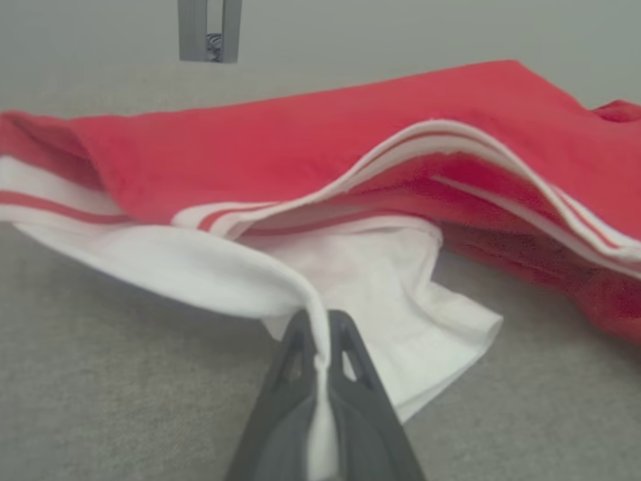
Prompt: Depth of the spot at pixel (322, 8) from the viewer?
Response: 0.581 m

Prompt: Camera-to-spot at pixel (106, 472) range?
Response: 0.094 m

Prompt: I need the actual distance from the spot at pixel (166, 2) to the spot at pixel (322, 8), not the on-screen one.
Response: 0.184 m

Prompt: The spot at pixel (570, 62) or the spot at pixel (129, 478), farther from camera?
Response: the spot at pixel (570, 62)

